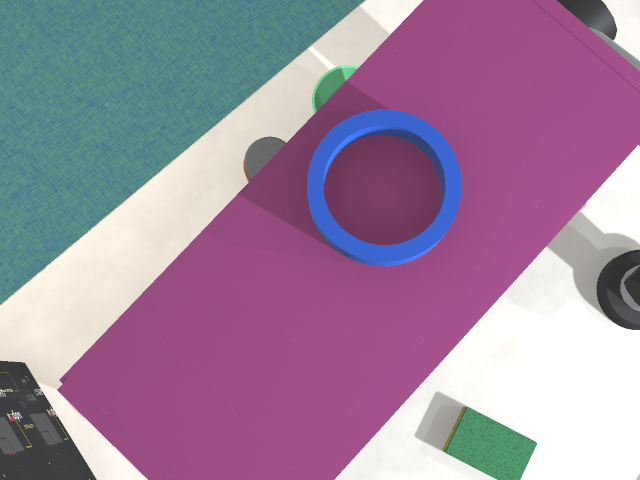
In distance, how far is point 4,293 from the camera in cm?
186.8

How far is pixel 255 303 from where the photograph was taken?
61.4 cm

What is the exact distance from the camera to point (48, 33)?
1945 millimetres

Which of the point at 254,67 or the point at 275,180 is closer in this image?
the point at 275,180

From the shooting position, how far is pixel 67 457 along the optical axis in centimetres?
111.5

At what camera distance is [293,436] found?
0.602m

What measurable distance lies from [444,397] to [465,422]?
0.047 meters

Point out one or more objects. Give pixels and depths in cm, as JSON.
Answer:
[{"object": "sponge", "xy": [489, 446], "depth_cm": 114.2}]

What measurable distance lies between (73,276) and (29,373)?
5.09 inches

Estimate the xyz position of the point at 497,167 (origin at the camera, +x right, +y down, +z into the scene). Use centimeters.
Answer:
(11.5, -4.7, 62.6)

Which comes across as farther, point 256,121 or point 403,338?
point 256,121

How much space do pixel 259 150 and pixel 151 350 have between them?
53.9 centimetres

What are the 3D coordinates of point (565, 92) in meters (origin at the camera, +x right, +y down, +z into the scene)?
(0.160, -0.096, 0.633)

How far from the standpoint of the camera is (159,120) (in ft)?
6.285

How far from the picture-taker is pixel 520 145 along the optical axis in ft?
2.060

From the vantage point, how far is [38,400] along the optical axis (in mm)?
1148

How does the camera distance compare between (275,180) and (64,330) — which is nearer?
(275,180)

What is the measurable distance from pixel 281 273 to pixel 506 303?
25.07 inches
